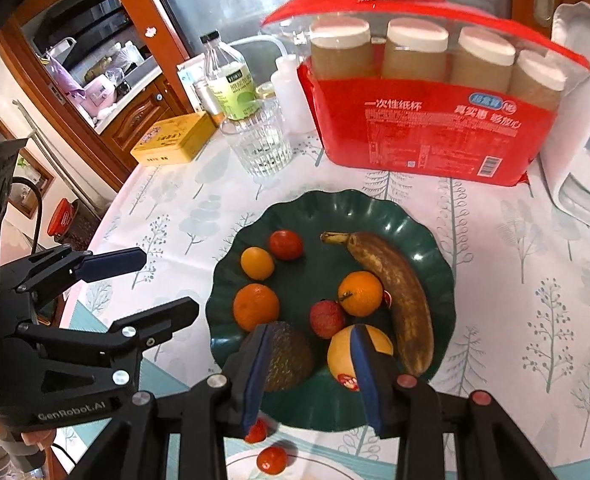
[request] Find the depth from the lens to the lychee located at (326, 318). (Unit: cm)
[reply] 20.9 cm
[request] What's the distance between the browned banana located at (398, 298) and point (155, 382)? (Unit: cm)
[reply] 29.7 cm
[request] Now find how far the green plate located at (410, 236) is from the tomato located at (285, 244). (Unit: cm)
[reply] 12.7 cm
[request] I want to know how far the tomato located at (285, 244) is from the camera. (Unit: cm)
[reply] 26.4 cm
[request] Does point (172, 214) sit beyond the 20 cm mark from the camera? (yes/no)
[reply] Yes
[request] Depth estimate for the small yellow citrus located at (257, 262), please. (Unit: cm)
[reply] 26.1 cm
